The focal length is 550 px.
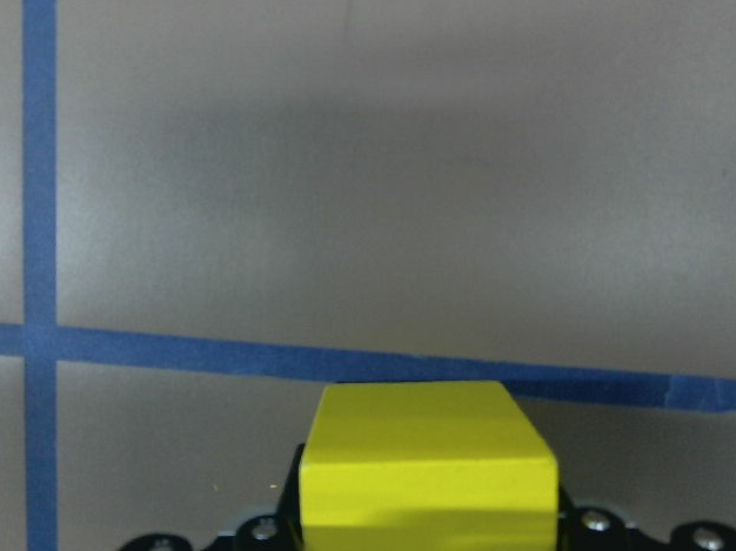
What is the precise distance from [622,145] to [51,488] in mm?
195

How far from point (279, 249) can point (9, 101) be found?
88 millimetres

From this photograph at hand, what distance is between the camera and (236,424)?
0.529 ft

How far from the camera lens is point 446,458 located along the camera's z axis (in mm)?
111

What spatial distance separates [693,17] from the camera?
0.14m

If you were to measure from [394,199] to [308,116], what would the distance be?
3.3 cm

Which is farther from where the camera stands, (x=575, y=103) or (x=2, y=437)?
(x=2, y=437)

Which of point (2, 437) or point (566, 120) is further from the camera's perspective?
point (2, 437)

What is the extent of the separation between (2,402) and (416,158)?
14.4cm

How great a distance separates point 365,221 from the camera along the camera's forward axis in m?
0.15

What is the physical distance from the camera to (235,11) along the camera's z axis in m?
0.15

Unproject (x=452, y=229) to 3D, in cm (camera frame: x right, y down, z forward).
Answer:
(2.3, -1.3, 15.1)

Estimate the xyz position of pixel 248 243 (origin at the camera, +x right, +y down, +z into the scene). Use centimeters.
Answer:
(-3.4, -0.9, 15.6)

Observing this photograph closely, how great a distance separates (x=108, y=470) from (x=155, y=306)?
54mm

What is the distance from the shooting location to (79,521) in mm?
168

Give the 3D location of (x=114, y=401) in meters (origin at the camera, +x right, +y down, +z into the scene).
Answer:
(-0.076, 0.038, 0.163)

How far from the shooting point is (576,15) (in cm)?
14.4

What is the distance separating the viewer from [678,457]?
154mm

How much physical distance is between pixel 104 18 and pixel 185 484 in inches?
5.38

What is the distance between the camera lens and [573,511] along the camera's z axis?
120mm

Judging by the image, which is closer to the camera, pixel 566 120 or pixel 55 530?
pixel 566 120
